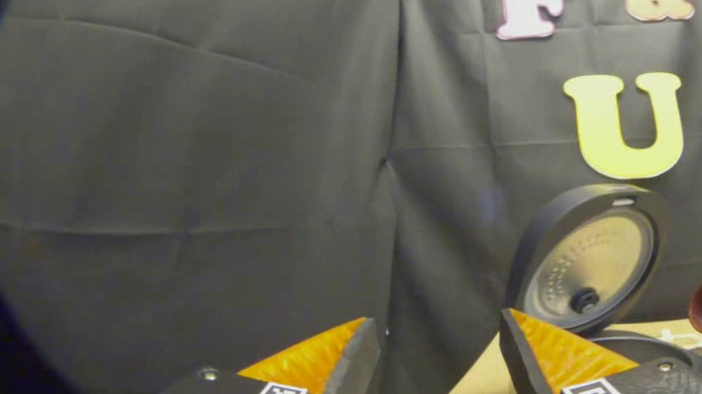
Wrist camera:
Query: Along the optical axis, what's the offset from point (x=632, y=217) to point (x=682, y=234)? (Unit: m) Number only.
Result: 0.207
Query: Order point (x=661, y=320) and the rice cooker at (x=645, y=351) by distance to the camera: which is closest?
Result: rice cooker at (x=645, y=351)
Query: Is point (x=207, y=226) farther from the camera than point (x=276, y=159), or is it the other way around?
Result: point (x=276, y=159)
Query: Estimate the true distance between the rice cooker at (x=645, y=351) and point (x=663, y=290). (Unit: m) Number only.
Result: 0.488
Query: Compute the depth of point (x=482, y=65) in camera coordinates. (Unit: m) Number only.
Result: 0.824
Query: Tell me the distance between point (x=207, y=226) and point (x=482, y=65). (Unit: m) Number only.
Result: 0.899
Query: Point (x=663, y=290) — depth? (Unit: m) Number only.
Result: 0.503
